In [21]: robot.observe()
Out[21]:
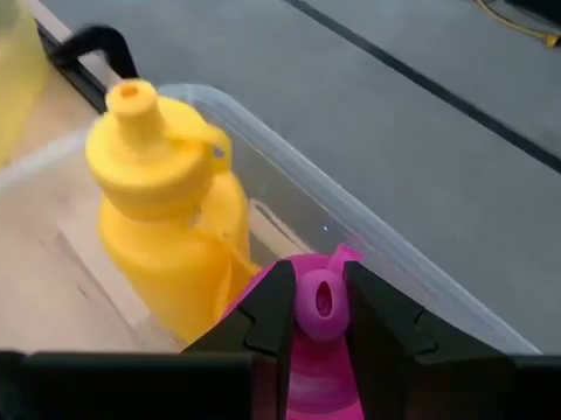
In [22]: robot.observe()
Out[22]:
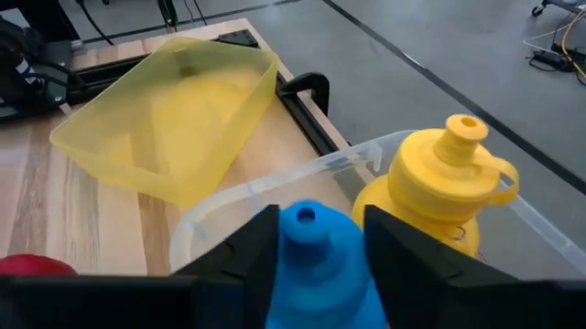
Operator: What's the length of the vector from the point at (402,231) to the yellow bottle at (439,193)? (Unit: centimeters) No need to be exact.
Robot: 6
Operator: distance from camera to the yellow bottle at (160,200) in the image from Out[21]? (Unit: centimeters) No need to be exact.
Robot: 14
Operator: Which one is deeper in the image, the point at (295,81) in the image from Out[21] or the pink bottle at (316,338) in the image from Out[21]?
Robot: point at (295,81) in the image from Out[21]
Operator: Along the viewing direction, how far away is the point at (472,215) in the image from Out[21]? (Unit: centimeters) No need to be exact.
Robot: 138
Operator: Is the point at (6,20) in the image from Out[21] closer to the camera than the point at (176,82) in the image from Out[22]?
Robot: yes
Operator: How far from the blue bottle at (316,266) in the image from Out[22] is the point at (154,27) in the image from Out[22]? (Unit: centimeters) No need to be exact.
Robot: 304
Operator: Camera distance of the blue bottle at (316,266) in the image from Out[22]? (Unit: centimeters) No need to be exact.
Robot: 9
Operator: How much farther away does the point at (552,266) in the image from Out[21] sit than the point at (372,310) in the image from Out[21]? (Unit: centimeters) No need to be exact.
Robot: 120
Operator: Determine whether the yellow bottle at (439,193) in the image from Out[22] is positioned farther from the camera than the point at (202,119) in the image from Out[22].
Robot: no
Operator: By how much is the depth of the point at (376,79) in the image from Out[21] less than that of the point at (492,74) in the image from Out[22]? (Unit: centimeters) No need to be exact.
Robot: 28
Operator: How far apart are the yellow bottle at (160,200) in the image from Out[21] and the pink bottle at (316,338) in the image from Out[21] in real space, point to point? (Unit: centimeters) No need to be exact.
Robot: 8
